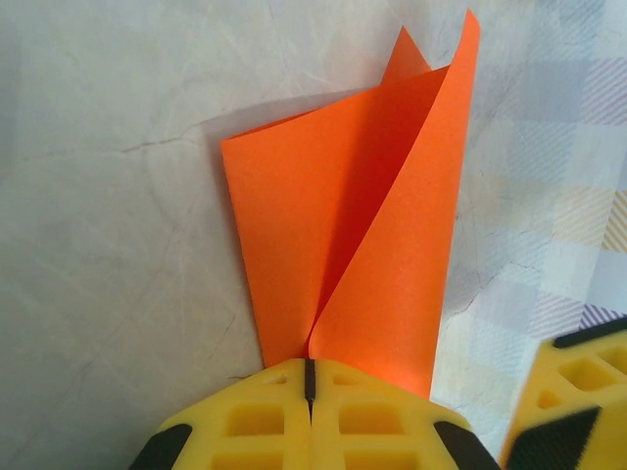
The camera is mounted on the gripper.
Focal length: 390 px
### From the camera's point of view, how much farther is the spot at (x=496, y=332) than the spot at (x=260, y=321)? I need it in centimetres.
roughly 13.9 centimetres

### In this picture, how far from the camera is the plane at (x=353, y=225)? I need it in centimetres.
roughly 9.0 centimetres

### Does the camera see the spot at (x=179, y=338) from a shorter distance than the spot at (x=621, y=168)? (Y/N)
Y

